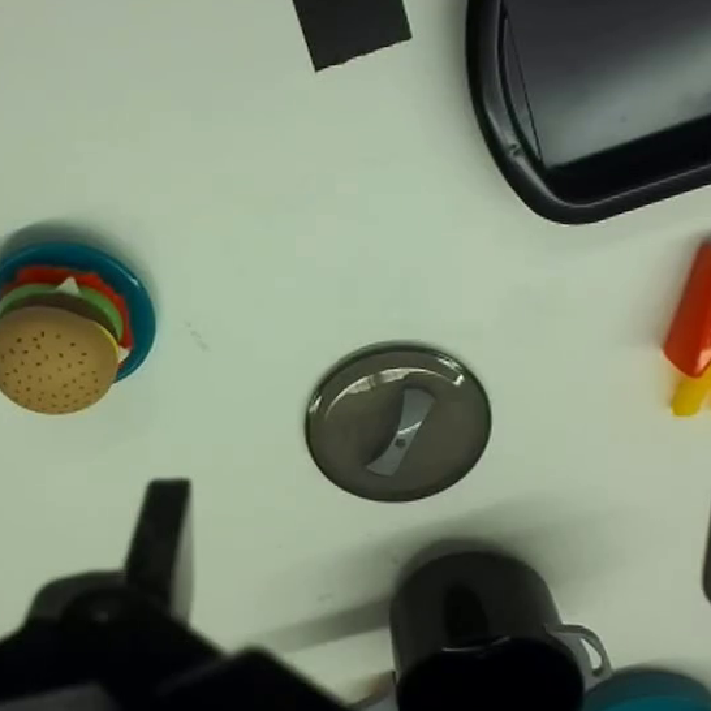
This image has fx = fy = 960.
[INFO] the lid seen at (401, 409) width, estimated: 112 mm
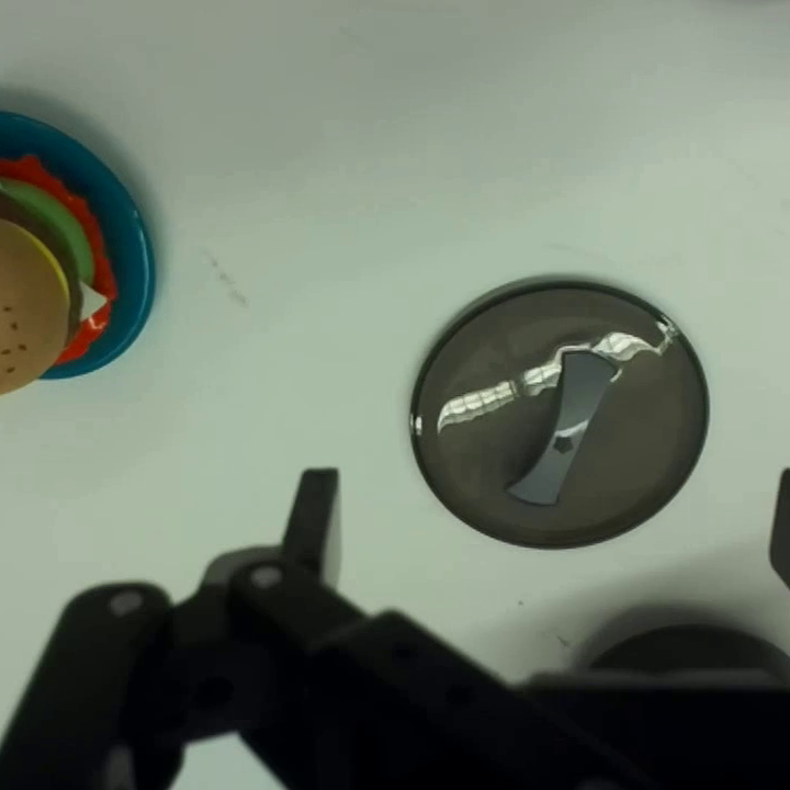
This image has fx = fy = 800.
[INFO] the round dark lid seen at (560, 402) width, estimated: 112 mm
